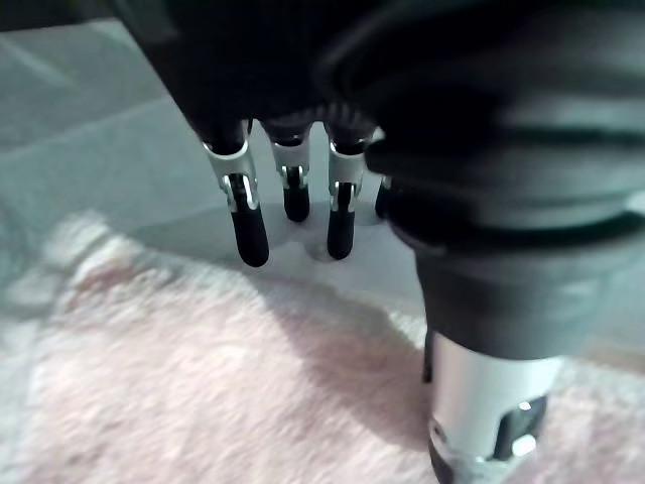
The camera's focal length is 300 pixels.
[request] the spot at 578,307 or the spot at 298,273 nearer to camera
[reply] spot at 578,307
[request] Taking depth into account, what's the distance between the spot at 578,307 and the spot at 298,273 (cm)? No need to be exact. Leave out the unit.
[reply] 11
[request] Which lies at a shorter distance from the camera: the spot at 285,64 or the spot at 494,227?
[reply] spot at 494,227
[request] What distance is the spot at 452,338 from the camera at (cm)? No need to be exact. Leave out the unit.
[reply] 8
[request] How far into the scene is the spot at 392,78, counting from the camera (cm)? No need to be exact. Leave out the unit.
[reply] 7
